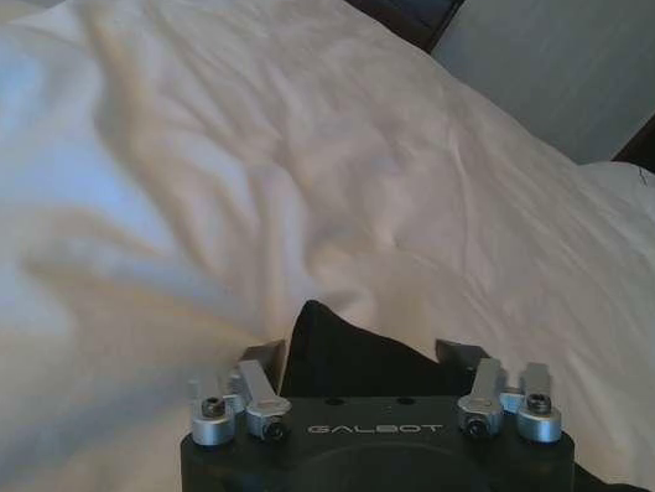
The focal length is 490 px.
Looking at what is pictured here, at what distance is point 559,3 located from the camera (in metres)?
2.98

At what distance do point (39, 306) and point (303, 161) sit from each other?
23.1 cm

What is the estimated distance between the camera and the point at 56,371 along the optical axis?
14.5 centimetres

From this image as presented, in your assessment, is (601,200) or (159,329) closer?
(159,329)

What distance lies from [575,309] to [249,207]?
12.56 inches

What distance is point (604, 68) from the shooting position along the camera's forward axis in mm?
3128

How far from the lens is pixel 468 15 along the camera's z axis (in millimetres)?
3078

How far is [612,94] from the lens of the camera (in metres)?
3.19

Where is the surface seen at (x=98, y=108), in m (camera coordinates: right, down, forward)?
(-0.121, -0.073, 0.258)

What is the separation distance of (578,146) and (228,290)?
12.172 ft

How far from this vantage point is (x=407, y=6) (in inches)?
106.02

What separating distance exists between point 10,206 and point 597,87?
369.7 centimetres

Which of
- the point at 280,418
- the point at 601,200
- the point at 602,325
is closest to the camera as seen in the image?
the point at 280,418

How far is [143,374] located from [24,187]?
107mm

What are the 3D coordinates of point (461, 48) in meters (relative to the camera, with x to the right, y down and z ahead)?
(0.879, -1.293, 3.176)

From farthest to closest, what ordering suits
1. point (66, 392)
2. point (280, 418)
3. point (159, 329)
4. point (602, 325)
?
1. point (602, 325)
2. point (159, 329)
3. point (66, 392)
4. point (280, 418)

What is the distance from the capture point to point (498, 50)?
3155mm

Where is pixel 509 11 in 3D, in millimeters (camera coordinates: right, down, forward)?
(1151, -1479, 3044)

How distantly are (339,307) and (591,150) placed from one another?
12.165 feet

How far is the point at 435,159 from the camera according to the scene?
52.9 cm

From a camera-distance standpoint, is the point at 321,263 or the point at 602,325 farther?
the point at 602,325

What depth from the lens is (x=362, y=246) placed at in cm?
30.4

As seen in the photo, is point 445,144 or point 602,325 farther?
point 445,144
